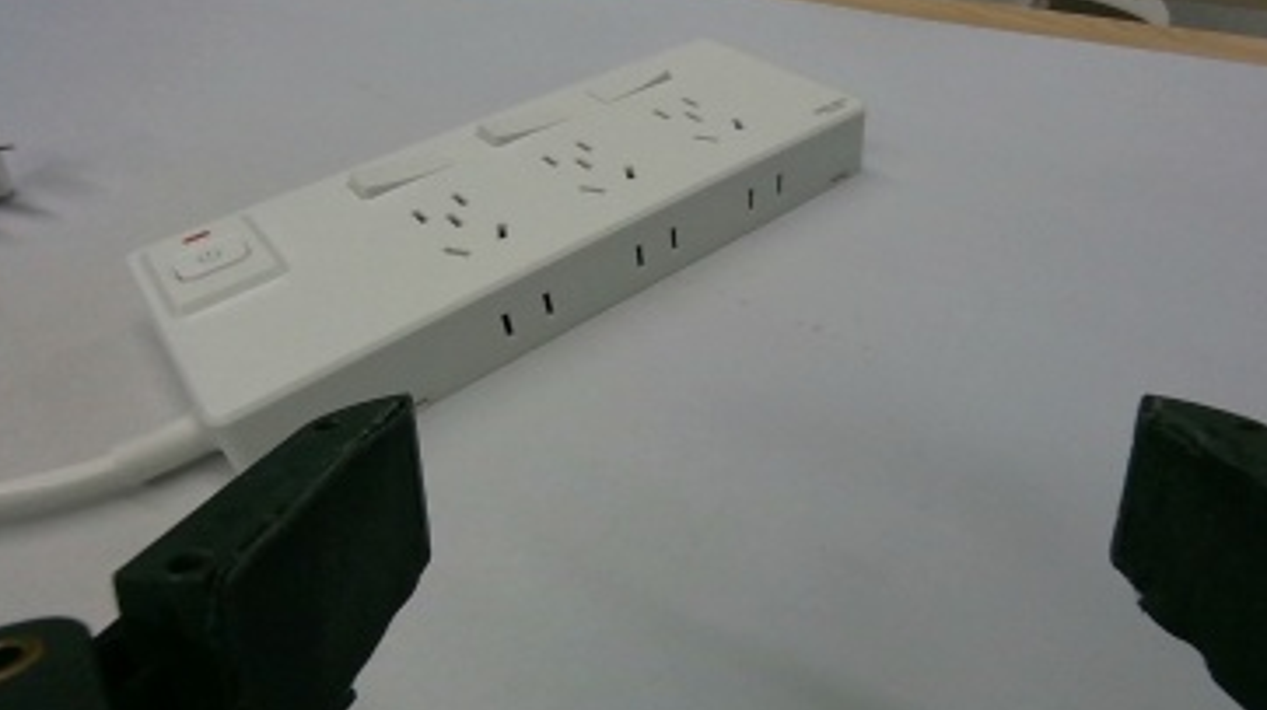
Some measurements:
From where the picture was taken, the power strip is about 20.1 centimeters away.
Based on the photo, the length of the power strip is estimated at 20.7 centimeters.
